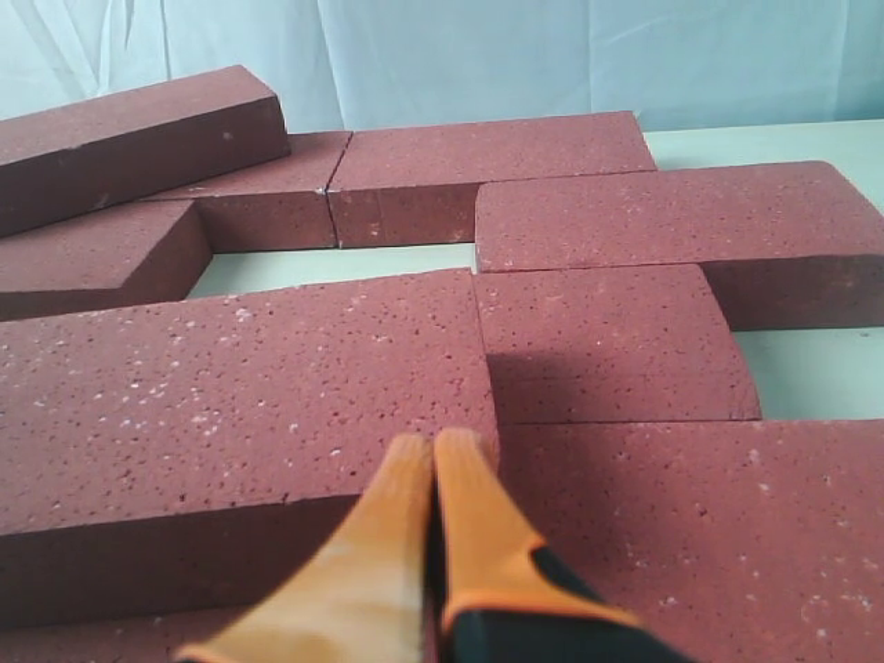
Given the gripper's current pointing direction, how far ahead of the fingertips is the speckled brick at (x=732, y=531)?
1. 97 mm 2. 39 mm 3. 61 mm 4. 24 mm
1
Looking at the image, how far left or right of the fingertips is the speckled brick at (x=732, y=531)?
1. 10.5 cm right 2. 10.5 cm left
1
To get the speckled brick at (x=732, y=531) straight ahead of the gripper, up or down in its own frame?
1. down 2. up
1
